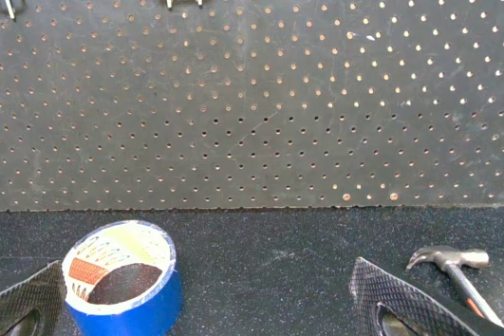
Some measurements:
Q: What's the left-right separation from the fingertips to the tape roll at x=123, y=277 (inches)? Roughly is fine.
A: Roughly 3 inches to the left for the tape roll at x=123, y=277.
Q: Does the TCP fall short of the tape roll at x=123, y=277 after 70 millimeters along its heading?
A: Yes
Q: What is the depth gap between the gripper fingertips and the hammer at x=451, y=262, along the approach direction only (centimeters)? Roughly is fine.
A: The hammer at x=451, y=262 is 12 centimeters ahead.
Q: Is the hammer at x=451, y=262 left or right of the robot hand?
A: Right, that's it.
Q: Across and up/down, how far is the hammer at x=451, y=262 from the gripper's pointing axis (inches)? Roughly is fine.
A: The alignment correction needed for the hammer at x=451, y=262 in the gripper's frame is 8 inches to the right and 5 inches down.
